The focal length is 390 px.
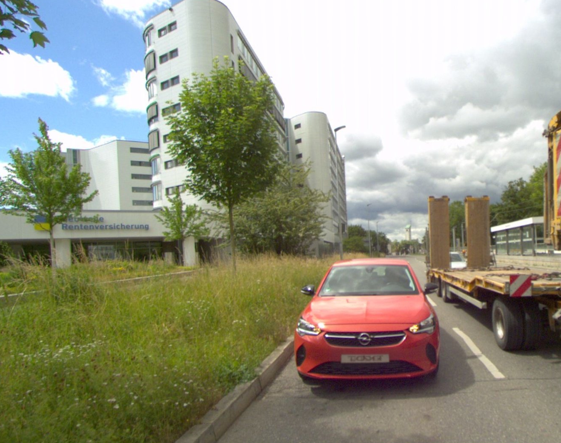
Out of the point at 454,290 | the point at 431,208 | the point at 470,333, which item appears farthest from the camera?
the point at 431,208

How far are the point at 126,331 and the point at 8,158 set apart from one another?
50.9 feet

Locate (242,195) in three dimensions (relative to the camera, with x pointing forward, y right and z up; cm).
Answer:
(1144, -86, 67)

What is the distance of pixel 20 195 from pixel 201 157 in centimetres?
1138

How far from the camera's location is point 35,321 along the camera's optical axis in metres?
6.58

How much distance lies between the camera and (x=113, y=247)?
46991 millimetres

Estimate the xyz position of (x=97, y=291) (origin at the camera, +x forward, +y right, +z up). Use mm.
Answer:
(7232, -2774, -1161)

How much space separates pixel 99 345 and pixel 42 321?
4.00ft

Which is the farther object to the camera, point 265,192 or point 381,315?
point 265,192

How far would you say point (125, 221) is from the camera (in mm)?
40371

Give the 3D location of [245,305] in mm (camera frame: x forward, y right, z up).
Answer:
(7757, -568, -1615)

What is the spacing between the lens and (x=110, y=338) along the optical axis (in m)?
6.07

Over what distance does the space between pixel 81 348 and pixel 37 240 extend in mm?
39458

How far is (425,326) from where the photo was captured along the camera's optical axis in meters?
4.04

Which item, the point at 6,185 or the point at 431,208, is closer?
the point at 431,208

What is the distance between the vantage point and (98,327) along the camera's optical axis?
20.8 ft

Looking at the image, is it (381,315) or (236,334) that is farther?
(236,334)

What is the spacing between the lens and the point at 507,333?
14.8 feet

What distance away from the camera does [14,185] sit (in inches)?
746

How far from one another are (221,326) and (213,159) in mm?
6445

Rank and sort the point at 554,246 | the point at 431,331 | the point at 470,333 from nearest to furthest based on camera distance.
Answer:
the point at 554,246
the point at 431,331
the point at 470,333

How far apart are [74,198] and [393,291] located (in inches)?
680

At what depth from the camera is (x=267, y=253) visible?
74.9 ft
